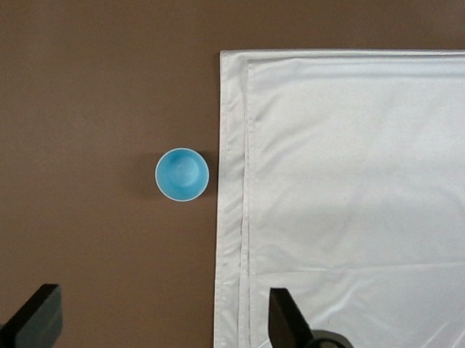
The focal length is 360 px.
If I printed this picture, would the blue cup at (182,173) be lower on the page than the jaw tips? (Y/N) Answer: N
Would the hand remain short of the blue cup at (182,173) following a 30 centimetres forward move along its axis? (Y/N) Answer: Y
